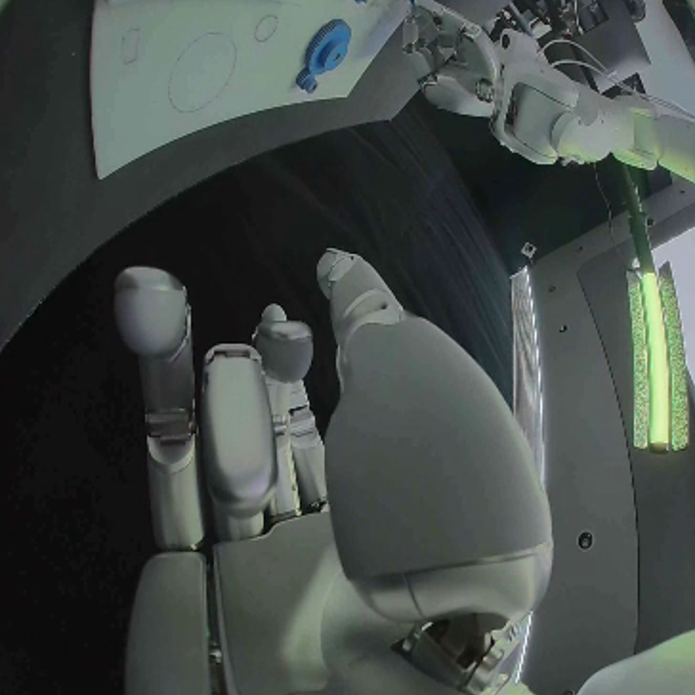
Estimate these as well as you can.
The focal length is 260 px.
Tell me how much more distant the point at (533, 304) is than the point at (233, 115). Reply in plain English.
210.3 centimetres, approximately.
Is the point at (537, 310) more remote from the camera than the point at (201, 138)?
yes
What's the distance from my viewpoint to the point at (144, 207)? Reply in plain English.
Maybe 20.4 centimetres.
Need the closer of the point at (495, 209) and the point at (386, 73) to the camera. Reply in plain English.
I'd say the point at (386, 73).
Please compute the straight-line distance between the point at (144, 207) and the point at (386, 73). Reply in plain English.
Just about 46.2 centimetres.
